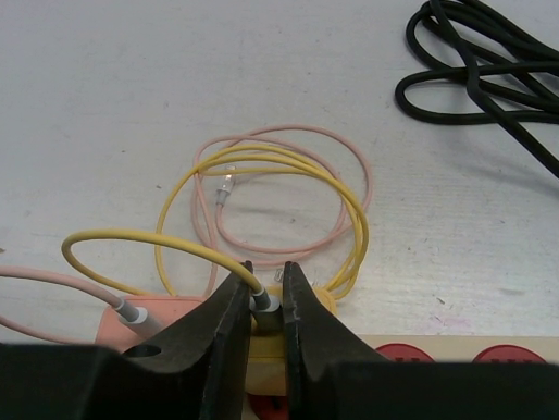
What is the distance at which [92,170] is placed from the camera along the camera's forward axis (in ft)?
0.917

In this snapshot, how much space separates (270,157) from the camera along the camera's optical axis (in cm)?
26.7

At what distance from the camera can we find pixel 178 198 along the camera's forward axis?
0.856 feet

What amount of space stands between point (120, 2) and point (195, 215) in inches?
9.85

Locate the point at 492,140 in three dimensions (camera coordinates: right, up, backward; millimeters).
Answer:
(134, 43, -266)

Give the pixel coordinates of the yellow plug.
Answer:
(266, 344)

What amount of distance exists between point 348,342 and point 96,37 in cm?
36.8

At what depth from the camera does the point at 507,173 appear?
0.251 meters

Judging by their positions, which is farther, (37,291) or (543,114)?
(543,114)

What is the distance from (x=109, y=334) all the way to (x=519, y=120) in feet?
0.885

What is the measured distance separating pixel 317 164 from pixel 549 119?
15.3 cm

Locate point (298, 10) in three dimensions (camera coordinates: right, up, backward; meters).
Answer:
(0.016, 0.166, -0.361)

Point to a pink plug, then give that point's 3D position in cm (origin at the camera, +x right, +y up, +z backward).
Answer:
[154, 315], at (-4.4, -3.7, -15.0)

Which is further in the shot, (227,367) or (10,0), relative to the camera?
(10,0)

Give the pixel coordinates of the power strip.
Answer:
[448,355]

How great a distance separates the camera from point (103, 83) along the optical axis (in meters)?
0.328

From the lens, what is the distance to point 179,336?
83mm

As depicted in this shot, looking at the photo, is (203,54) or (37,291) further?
(203,54)

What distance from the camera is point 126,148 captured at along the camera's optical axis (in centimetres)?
28.8

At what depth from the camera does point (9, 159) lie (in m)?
0.291
